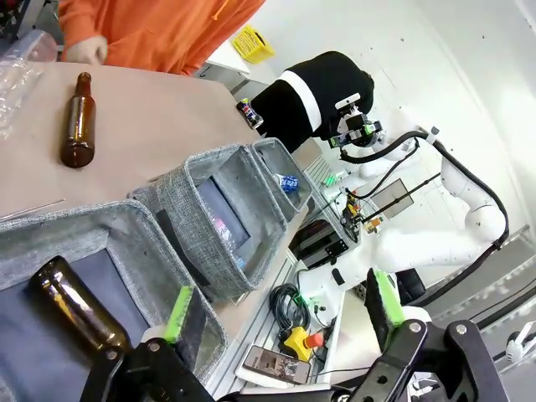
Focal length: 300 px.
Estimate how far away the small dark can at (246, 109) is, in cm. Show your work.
Physical size ≈ 12.1 cm
Endpoints: (240, 100), (259, 126)
Apparent size = √((259 − 240)² + (126 − 100)²) = 32 px
Depth = focal length × physical size ÷ apparent size = 300 × 12.1 ÷ 32 = 113.4 cm
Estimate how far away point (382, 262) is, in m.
0.843
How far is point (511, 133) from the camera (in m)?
2.307
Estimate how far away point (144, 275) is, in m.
0.372
